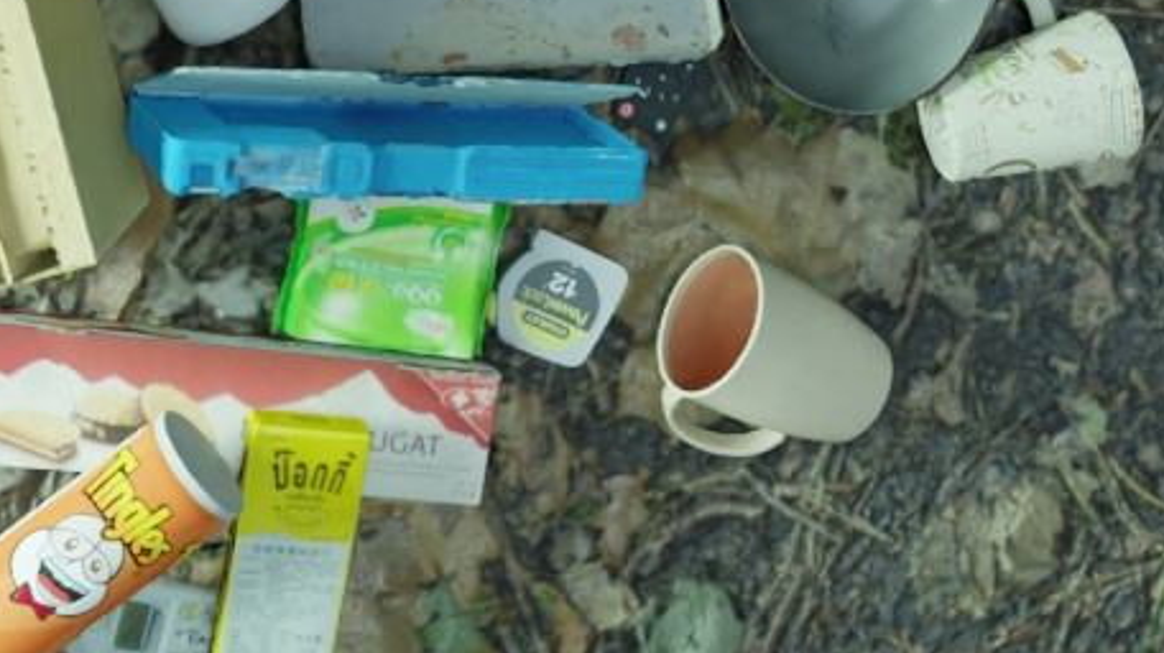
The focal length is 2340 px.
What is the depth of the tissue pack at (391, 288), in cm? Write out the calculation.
Opposite edges: (282, 280), (495, 280)
Physical size: about 10.9 cm
Size in the image = 495 - 282 = 213 px
Depth = focal length * physical size / size in the image = 2340 * 10.9 / 213 = 119.7 cm
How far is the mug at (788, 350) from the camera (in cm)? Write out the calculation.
Opposite edges: (655, 356), (892, 356)
Physical size: about 12.5 cm
Size in the image = 892 - 655 = 237 px
Depth = focal length * physical size / size in the image = 2340 * 12.5 / 237 = 123.4 cm
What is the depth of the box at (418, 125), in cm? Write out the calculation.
Opposite edges: (127, 138), (648, 155)
Physical size: about 25.5 cm
Size in the image = sqrt((648 - 127)^2 + (155 - 138)^2) = 521 px
Depth = focal length * physical size / size in the image = 2340 * 25.5 / 521 = 114.5 cm
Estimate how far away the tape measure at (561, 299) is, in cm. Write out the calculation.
Opposite edges: (582, 246), (527, 355)
Physical size: about 6.4 cm
Size in the image = sqrt((582 - 527)^2 + (355 - 246)^2) = 122 px
Depth = focal length * physical size / size in the image = 2340 * 6.4 / 122 = 122.8 cm
